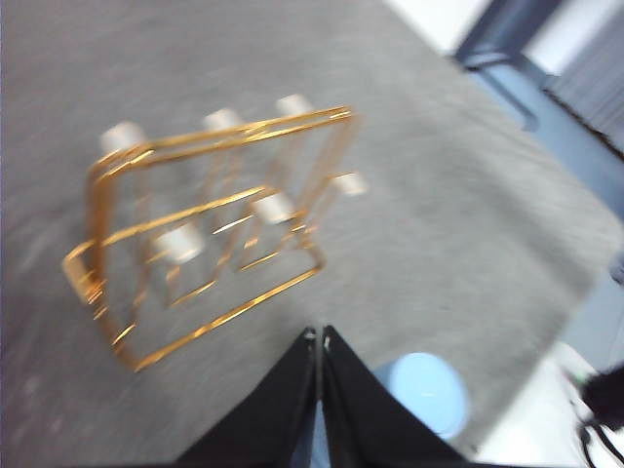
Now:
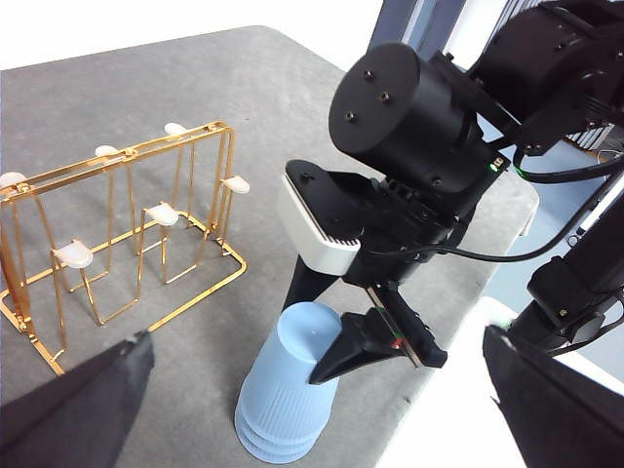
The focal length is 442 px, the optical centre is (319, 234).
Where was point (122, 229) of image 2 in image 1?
[204, 198]
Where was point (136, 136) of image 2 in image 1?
[229, 92]
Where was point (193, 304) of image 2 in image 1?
[266, 298]
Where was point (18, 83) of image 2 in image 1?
[116, 8]
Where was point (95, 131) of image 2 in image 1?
[188, 78]
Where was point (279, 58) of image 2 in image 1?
[382, 29]
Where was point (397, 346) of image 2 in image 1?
hidden
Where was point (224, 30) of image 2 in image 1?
out of view
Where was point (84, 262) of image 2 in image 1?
[189, 259]
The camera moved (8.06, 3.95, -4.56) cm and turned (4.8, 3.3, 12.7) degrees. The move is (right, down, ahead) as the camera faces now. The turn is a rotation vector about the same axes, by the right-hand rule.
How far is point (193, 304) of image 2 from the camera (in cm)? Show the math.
Same point in image 1: (266, 298)
Lens distortion: small
Corrected for the turn = (266, 298) rotated by (-4.8, -3.3, -12.7) degrees = (259, 350)
Parallax in x = 259 - 193 = 66 px
Pixels from centre = 259 - 319 = -60 px
Depth = (focal length · move right - pixels from centre · move ahead) / parallax = (442 · 8.06 - (-60) · (-4.56)) / 66 = (3562.52 - 273.6) / 66 = 3288.92 / 66 = 49.8 cm
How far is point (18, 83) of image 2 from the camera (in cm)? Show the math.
Same point in image 1: (116, 8)
Lens distortion: small
Corrected for the turn = (116, 8) rotated by (-4.8, -3.3, -12.7) degrees = (51, 98)
Parallax in x = 51 - 18 = 33 px
Pixels from centre = 51 - 319 = -268 px
Depth = (focal length · move right - pixels from centre · move ahead) / parallax = (442 · 8.06 - (-268) · (-4.56)) / 33 = (3562.52 - 1222.08) / 33 = 2340.44 / 33 = 70.9 cm
